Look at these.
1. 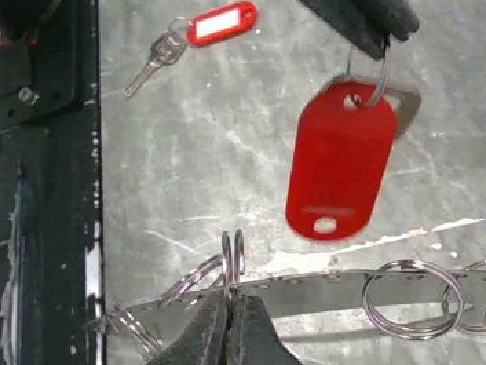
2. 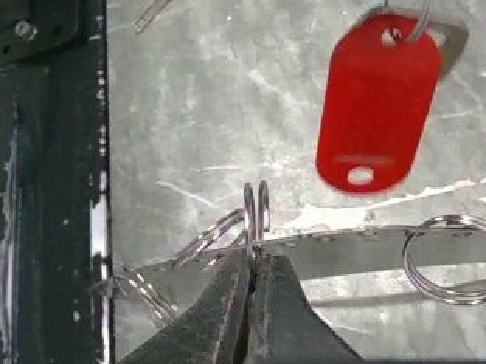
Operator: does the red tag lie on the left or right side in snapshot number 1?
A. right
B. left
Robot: A
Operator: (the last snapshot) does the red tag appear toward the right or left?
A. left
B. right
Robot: B
